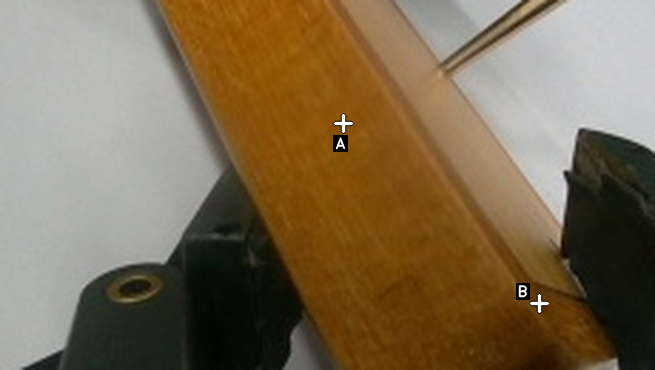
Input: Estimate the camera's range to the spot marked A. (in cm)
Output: The distance between the camera and the spot marked A comes out to 7.6 centimetres.
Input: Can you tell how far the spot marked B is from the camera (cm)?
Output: The spot marked B sits 6.7 centimetres from the camera.
